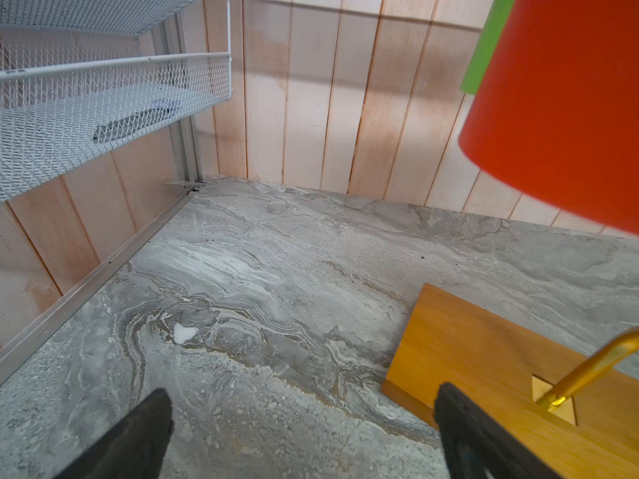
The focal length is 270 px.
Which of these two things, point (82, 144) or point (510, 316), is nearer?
point (82, 144)

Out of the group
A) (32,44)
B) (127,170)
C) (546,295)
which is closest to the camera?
(32,44)

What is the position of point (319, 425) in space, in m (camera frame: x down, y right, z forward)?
(0.121, -0.001, 0.184)

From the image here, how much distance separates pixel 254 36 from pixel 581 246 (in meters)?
0.56

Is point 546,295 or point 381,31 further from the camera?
point 381,31

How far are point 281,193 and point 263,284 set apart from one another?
0.20m

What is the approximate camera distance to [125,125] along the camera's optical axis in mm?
188

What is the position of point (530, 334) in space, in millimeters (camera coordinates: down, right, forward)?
(79, 185, 247)

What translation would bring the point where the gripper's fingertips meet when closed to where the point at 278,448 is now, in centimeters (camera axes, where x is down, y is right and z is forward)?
(7.4, -2.0, 7.7)

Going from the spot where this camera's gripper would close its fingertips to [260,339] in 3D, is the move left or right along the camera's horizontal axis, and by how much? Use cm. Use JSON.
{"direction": "left", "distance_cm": 4.5}

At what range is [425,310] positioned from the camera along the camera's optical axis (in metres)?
0.25

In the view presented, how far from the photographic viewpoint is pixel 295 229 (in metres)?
0.37

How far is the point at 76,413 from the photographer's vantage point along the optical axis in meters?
0.17

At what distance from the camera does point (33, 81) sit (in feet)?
0.39

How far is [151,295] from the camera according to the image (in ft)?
0.82

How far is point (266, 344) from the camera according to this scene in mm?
226

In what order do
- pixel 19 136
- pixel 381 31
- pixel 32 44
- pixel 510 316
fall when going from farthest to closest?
pixel 381 31 → pixel 510 316 → pixel 32 44 → pixel 19 136

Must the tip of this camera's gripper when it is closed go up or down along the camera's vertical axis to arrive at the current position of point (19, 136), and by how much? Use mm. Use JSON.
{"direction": "up", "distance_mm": 99}

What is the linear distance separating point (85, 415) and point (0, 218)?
0.19m

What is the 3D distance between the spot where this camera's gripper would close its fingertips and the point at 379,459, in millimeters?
123

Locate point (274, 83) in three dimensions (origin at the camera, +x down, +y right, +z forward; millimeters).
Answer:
(-226, -71, 418)

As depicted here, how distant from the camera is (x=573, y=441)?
0.596ft

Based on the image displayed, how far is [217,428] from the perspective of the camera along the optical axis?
0.567ft

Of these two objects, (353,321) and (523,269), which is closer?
(353,321)

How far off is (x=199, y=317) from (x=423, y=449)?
0.20 metres

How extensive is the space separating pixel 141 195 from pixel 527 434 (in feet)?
1.56

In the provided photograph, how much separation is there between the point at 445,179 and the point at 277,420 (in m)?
0.43
